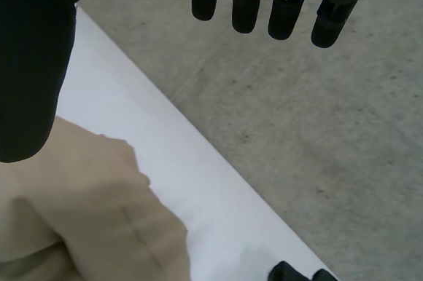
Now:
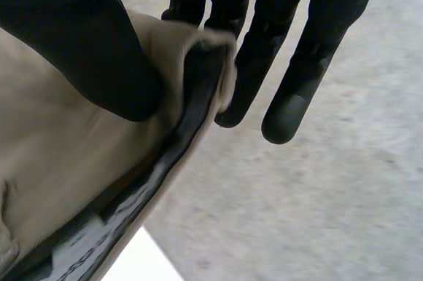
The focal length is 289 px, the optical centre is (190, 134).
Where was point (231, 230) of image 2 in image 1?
[272, 98]
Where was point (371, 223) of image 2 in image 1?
out of view
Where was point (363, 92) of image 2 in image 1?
out of view
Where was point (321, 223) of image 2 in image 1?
[380, 74]
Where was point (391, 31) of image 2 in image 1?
out of view
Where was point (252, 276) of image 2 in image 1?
[297, 144]
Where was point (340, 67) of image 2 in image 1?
out of view
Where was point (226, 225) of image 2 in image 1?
[266, 93]
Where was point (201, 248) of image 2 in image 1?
[240, 122]
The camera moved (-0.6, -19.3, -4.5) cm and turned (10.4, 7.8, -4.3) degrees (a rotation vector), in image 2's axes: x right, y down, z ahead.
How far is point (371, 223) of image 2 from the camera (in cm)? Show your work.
Same point in image 1: out of view, so can't triangulate
Depth by eye ≈ 63.5 cm
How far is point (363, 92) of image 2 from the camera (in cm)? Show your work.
Same point in image 1: out of view, so can't triangulate
Depth by eye ≈ 67.4 cm
